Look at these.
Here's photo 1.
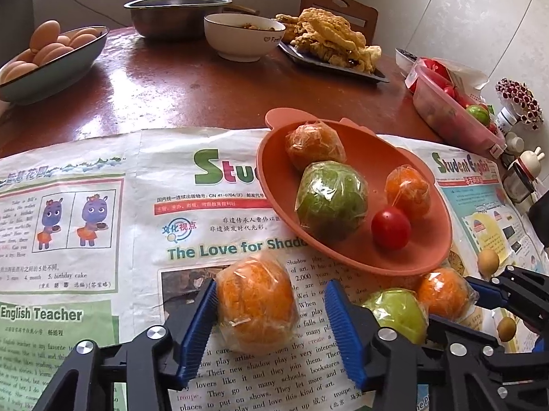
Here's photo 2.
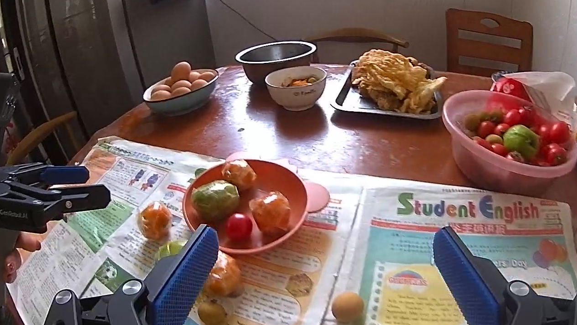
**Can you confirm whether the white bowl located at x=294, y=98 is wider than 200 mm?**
no

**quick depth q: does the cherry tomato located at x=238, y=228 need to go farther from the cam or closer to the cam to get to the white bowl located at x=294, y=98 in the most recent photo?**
farther

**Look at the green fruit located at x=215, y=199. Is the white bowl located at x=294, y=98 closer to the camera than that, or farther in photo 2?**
farther

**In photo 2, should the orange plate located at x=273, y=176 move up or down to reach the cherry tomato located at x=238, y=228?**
down

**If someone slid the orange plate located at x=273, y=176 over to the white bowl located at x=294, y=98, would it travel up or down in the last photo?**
up

